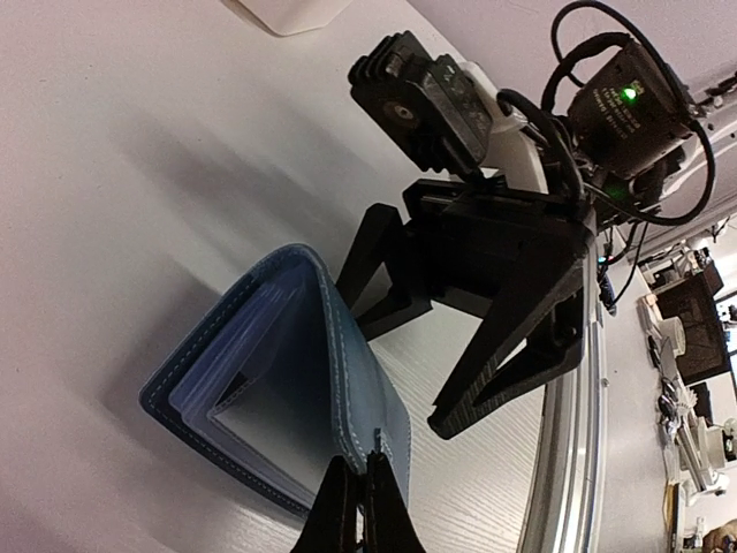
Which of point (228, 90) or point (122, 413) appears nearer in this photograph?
point (122, 413)

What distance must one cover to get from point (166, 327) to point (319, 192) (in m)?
0.123

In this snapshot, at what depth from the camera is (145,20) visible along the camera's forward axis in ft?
0.649

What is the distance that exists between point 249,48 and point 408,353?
0.774ft

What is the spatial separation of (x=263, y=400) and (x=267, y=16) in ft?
0.911

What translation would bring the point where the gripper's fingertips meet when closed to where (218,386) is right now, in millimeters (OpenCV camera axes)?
(-50, -11, 37)

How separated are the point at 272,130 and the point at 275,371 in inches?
6.02

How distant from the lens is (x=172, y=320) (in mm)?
150

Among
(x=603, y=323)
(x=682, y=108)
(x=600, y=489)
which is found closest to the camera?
(x=682, y=108)

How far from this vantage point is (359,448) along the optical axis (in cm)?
8.4

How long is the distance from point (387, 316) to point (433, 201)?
0.063 metres

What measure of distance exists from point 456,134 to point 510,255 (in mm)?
54

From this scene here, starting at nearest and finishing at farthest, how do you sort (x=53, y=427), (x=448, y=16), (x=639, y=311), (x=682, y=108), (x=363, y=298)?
(x=53, y=427)
(x=682, y=108)
(x=363, y=298)
(x=448, y=16)
(x=639, y=311)

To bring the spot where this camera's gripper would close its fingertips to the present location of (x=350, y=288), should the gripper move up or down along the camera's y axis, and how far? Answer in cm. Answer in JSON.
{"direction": "up", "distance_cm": 4.4}

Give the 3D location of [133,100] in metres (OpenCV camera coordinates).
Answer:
(-0.120, -0.091, 0.174)

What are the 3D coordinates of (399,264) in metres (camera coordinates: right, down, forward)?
(0.021, -0.003, 0.196)

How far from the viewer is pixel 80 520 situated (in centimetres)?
9.5

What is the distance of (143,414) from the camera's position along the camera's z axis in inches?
5.00

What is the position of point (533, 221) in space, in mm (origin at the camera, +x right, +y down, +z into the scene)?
(71, -20, 147)

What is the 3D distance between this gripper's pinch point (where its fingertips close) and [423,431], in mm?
126

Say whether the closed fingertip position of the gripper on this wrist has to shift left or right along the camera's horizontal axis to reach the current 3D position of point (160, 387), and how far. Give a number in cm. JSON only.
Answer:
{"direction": "left", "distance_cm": 7.3}

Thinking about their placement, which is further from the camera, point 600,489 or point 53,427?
point 600,489

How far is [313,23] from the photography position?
0.287 meters

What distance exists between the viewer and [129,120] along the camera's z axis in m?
0.169

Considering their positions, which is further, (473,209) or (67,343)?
(473,209)

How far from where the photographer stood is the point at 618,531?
29.8 centimetres

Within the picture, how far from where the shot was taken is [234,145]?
0.675ft
